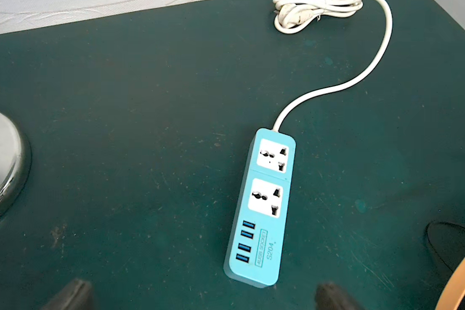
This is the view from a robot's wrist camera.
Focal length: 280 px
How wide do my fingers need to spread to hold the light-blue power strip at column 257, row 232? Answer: 5.2 centimeters
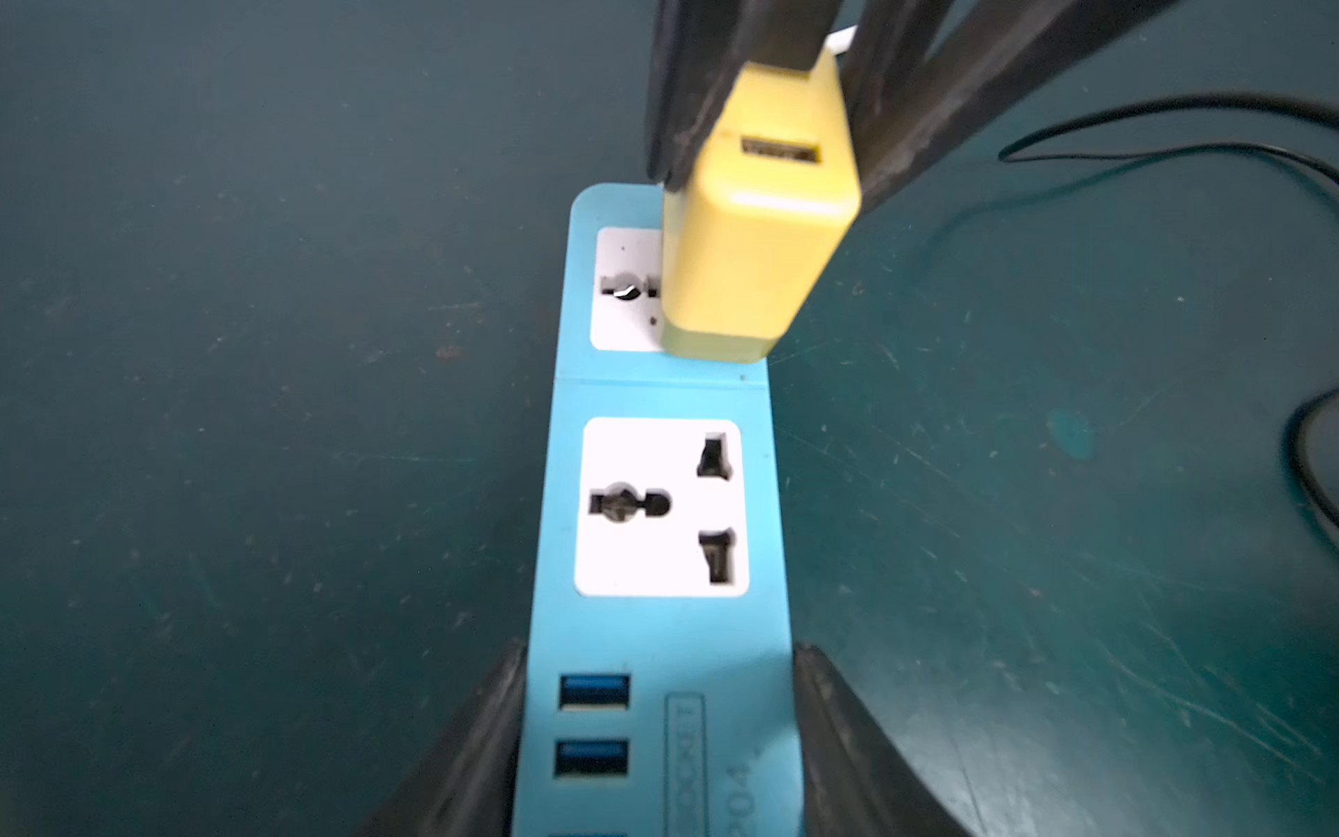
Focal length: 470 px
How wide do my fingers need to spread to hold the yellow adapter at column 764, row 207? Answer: 2.5 centimeters
